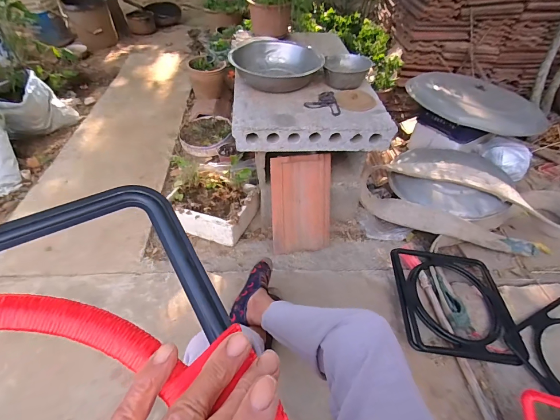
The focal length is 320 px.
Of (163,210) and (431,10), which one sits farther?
(431,10)

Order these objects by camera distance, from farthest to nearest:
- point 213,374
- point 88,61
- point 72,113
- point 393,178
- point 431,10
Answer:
point 88,61 → point 431,10 → point 72,113 → point 393,178 → point 213,374

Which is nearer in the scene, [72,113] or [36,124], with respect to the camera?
[36,124]

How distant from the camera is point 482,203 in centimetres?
117.2

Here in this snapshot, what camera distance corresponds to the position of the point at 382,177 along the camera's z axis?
1.542 m

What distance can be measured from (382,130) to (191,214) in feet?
2.273

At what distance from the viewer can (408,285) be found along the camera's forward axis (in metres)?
0.979

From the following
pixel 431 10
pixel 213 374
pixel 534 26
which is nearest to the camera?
pixel 213 374

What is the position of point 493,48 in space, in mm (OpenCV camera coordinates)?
(1435, -1089, 2194)

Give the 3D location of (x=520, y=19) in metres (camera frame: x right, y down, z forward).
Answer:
(1.519, -1.209, 2.066)

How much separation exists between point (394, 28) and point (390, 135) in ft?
5.717

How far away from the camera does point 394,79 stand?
6.820ft

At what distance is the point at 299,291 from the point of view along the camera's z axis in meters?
1.046

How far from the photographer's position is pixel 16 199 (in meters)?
1.280

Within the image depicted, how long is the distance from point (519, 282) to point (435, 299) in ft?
1.115

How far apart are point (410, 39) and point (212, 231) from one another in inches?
73.19

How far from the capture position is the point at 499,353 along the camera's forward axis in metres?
0.913

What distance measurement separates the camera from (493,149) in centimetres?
152.7

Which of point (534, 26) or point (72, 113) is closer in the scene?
point (72, 113)

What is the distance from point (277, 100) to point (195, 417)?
1.034 m

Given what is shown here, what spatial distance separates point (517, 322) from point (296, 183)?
788mm

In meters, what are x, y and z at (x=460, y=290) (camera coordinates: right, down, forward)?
(0.584, 0.260, 1.053)

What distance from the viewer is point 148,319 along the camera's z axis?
3.028 feet
